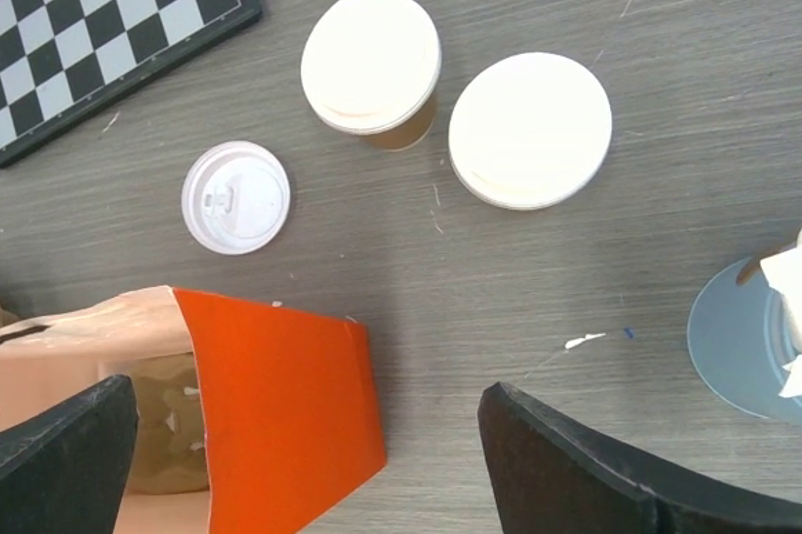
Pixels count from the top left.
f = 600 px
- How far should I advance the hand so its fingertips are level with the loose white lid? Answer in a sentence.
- Along the tool axis, the loose white lid sits beyond the tool tip by 31.9 centimetres.
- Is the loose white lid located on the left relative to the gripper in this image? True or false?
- True.
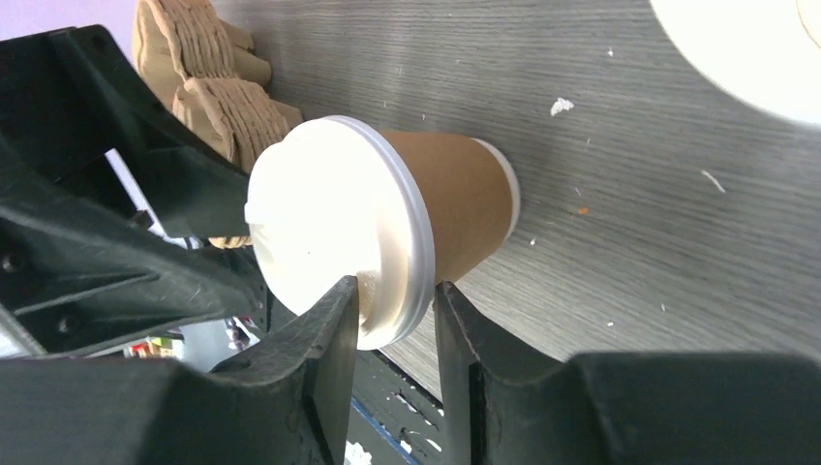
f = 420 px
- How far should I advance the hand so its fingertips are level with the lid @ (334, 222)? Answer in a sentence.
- Along the tool axis, the lid @ (334, 222) sits beyond the tool tip by 1.5 centimetres.
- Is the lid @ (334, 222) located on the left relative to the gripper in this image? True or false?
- True.
